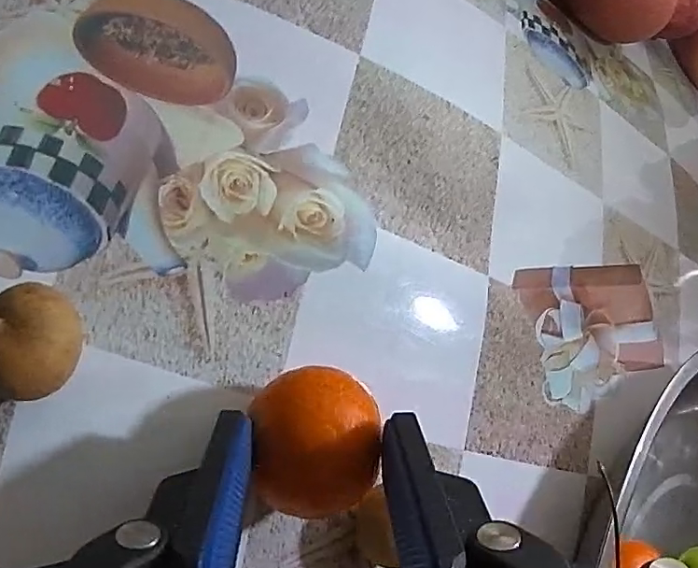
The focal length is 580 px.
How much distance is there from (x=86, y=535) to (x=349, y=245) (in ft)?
0.366

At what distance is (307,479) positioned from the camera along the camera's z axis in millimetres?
121

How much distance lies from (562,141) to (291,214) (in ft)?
0.466

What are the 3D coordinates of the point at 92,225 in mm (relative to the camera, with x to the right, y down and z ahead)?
(-67, -15, 139)

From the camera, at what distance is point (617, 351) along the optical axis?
229 mm

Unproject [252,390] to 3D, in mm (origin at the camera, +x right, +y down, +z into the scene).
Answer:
(-26, 29, 151)

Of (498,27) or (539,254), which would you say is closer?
(539,254)

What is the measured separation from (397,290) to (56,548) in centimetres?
12.4

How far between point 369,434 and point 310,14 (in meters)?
0.145

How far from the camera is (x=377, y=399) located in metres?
0.168

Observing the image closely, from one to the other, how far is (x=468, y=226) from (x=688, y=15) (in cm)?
26.2

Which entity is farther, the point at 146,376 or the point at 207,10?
the point at 207,10

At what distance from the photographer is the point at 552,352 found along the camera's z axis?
20.8cm

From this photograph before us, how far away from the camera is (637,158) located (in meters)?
0.274

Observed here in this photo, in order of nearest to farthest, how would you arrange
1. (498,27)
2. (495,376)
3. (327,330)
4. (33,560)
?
(33,560)
(327,330)
(495,376)
(498,27)

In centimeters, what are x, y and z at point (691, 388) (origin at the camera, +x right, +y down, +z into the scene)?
(15.9, 4.8, 22.8)

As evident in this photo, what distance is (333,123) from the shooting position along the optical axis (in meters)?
0.183

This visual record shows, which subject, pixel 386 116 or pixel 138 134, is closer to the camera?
pixel 138 134

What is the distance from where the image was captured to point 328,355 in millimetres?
164

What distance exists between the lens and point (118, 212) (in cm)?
14.3

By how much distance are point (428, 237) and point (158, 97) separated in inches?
3.87

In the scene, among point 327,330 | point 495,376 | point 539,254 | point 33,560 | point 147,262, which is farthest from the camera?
point 539,254

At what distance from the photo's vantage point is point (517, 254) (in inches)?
8.25
